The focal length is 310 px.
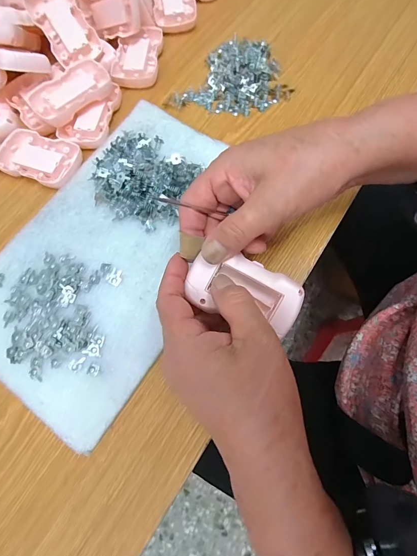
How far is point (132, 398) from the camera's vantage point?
262mm

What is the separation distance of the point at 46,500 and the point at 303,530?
0.199 m

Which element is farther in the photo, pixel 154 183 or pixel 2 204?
pixel 2 204

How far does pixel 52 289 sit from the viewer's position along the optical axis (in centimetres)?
28.9

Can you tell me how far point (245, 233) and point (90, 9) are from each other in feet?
1.319

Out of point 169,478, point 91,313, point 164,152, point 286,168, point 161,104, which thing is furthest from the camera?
point 161,104

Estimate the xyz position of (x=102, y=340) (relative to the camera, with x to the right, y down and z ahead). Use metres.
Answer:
(-0.091, 0.053, 0.271)

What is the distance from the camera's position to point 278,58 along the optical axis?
0.369 m

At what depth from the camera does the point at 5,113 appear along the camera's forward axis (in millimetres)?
359

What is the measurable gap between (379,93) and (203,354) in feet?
1.204

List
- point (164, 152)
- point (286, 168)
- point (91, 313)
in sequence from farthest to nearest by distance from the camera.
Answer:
point (164, 152)
point (91, 313)
point (286, 168)

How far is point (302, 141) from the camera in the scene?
18.7 cm

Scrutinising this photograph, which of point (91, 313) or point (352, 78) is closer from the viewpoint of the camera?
point (91, 313)

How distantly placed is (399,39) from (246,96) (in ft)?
0.713

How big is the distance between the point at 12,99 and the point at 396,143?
0.415 metres

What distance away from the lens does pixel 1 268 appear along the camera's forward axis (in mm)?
302

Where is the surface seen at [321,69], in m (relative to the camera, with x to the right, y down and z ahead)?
(0.138, -0.253, 0.362)

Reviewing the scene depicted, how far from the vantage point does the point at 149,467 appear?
248 millimetres

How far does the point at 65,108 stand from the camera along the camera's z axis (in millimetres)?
330

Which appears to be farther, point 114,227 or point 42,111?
point 42,111

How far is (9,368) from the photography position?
0.887 feet

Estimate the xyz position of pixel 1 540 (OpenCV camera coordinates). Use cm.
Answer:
(-15.7, 19.9, 24.6)

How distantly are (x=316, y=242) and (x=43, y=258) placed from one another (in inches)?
10.34
